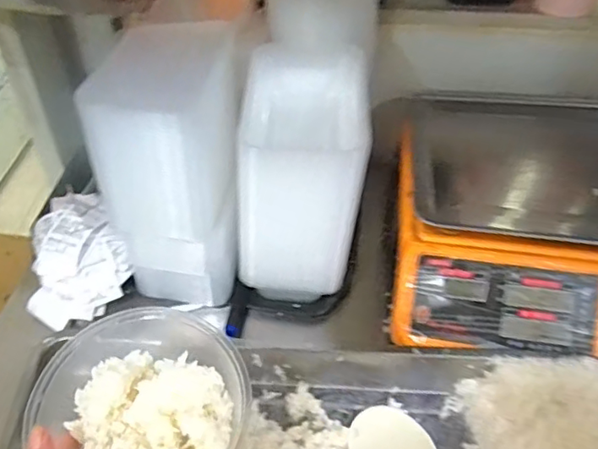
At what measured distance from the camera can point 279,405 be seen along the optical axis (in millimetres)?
597

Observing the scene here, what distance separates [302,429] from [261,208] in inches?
8.88

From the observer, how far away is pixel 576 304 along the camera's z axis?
24.87 inches

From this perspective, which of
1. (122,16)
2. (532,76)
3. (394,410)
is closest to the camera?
(394,410)

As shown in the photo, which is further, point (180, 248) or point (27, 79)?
point (27, 79)

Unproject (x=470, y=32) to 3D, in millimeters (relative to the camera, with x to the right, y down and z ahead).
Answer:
(203, -234, 750)

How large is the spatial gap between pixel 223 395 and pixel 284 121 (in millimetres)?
307

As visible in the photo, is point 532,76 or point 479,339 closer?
point 479,339

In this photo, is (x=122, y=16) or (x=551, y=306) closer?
(x=551, y=306)

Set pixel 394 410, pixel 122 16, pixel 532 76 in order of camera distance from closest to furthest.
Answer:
pixel 394 410 → pixel 122 16 → pixel 532 76

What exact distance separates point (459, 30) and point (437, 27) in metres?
0.029

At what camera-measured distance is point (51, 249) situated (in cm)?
64.0

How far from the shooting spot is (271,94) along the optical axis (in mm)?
623

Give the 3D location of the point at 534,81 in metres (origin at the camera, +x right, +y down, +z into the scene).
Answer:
(0.291, -0.180, 0.789)

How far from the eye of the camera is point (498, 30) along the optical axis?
29.43 inches

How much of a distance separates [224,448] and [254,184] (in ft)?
0.811

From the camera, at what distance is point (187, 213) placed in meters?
0.585

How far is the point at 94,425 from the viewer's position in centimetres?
41.0

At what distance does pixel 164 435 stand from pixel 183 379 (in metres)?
0.050

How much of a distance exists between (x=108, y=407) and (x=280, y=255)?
0.851ft

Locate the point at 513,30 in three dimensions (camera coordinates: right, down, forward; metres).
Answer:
(0.251, -0.233, 0.748)

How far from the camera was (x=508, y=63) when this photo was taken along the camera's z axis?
0.776 m

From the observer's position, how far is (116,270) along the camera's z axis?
660 millimetres
